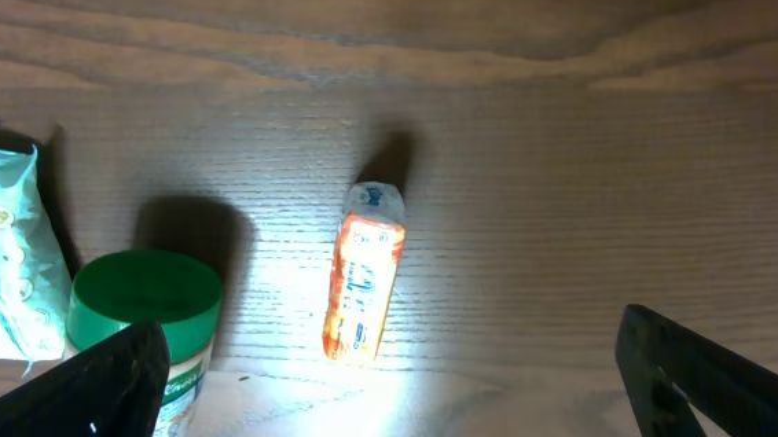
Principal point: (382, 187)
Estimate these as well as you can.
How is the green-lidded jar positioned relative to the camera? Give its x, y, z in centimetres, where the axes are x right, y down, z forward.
-11.4, 4.6, 21.0
